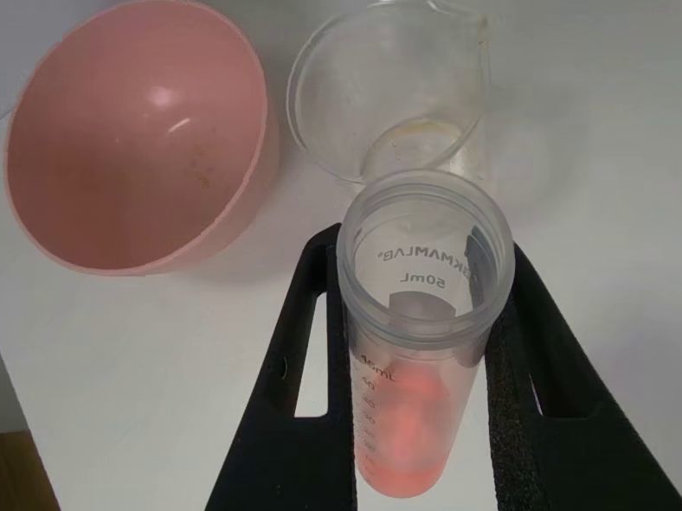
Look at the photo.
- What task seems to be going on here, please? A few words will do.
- Handling a tube of reddish liquid
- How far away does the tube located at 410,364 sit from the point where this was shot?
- Roughly 10.6 centimetres
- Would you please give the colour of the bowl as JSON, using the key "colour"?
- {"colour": "pink"}
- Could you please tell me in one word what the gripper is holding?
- Tube
